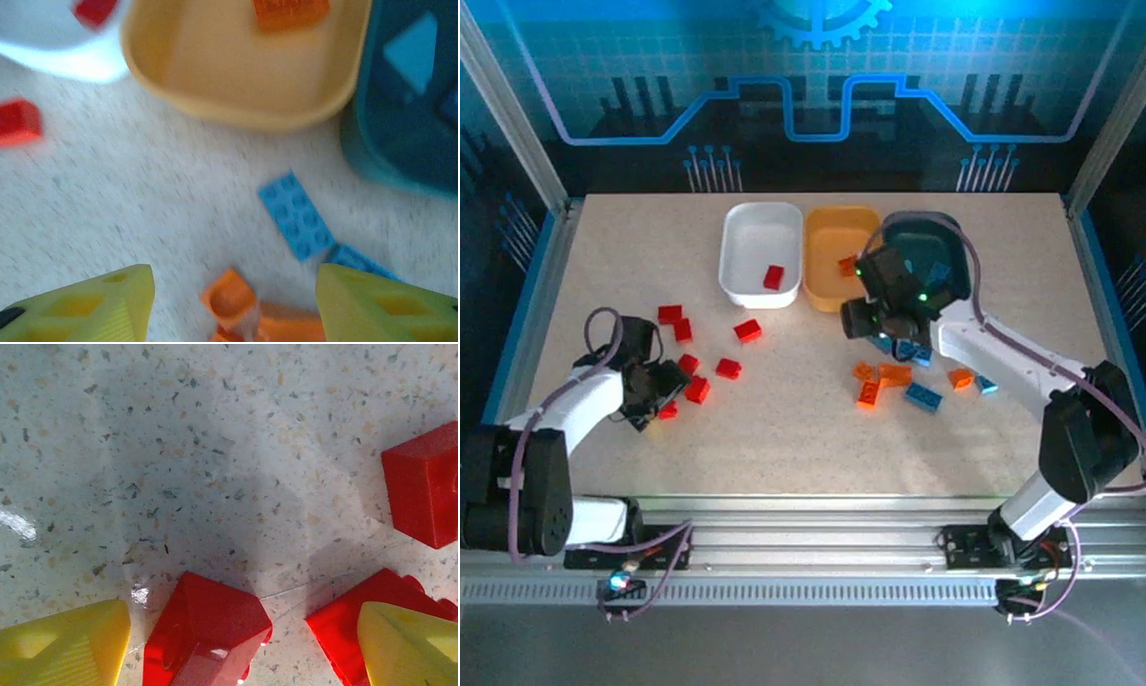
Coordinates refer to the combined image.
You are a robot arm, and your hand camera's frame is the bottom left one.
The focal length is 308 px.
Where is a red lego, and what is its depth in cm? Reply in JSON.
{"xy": [204, 642], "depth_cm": 7.6}
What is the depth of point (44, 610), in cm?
9.1
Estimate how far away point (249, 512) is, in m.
0.098
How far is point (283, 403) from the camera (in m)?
0.091
